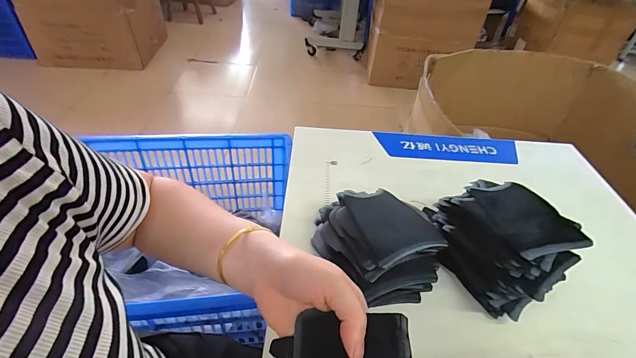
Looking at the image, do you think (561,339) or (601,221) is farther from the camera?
(601,221)

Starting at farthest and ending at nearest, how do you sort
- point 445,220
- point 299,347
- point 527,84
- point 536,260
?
point 527,84, point 445,220, point 536,260, point 299,347

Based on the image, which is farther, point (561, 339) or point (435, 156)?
point (435, 156)

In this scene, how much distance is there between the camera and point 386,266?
0.354 metres

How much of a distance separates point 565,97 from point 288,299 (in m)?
1.410

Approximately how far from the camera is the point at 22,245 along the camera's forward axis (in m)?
0.181

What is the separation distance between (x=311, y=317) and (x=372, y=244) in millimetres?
128

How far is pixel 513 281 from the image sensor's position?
1.162 feet

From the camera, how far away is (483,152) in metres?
0.622

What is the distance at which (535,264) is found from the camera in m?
0.344

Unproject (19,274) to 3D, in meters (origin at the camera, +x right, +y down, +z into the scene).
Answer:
(-0.156, 0.050, 0.173)

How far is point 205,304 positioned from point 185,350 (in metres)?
0.083

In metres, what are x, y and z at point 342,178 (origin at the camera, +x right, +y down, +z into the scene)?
(0.040, -0.001, 0.532)

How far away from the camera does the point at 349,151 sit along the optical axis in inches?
23.16

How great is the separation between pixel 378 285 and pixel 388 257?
33 mm

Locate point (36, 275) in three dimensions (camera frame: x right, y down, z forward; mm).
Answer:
(-153, 52, 179)

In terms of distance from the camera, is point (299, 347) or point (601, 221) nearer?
point (299, 347)

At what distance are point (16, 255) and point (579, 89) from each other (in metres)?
1.558

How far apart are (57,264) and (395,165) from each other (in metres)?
0.481

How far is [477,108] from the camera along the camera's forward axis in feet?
4.377

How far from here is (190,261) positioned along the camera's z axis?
0.338 m

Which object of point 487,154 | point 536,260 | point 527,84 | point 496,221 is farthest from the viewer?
point 527,84

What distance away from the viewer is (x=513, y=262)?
1.155 ft
